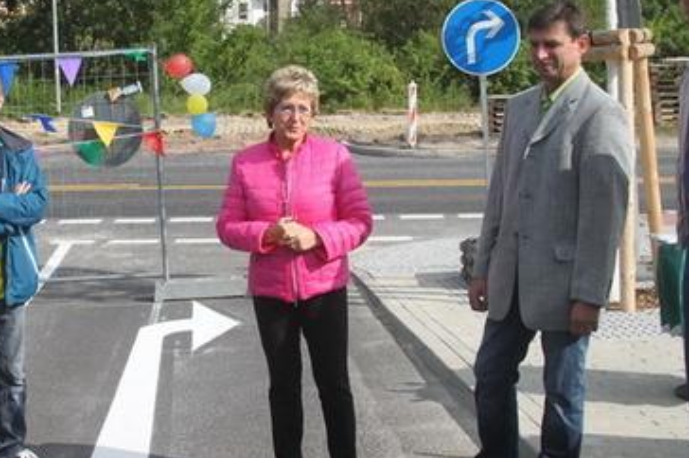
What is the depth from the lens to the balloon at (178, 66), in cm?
976.6
